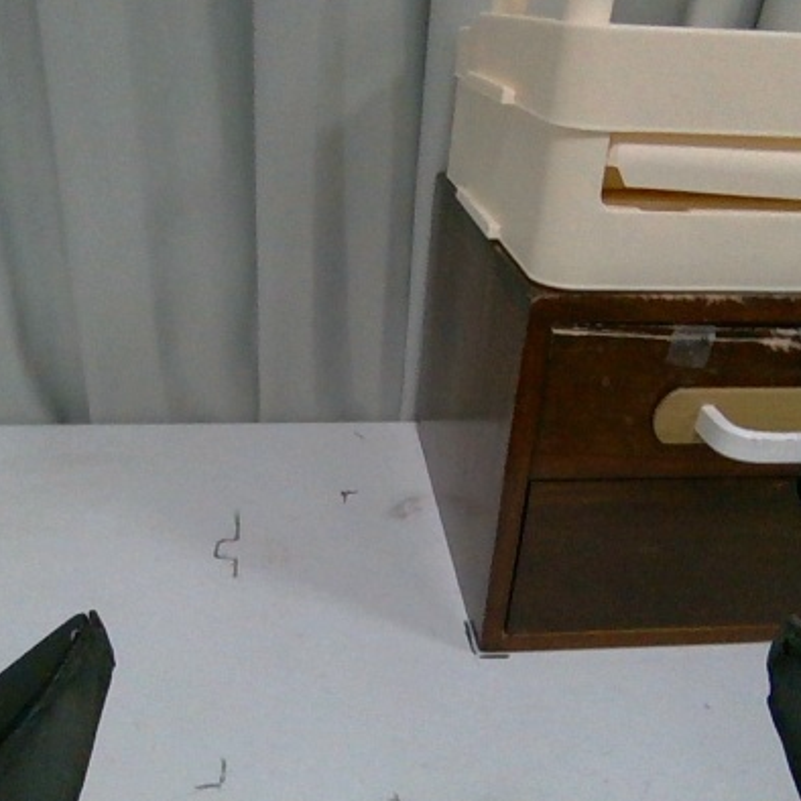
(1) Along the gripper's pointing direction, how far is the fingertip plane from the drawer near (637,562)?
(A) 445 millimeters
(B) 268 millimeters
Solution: B
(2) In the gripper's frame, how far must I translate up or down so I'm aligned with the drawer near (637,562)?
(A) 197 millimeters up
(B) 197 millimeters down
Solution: B
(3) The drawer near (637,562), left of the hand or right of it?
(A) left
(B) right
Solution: B
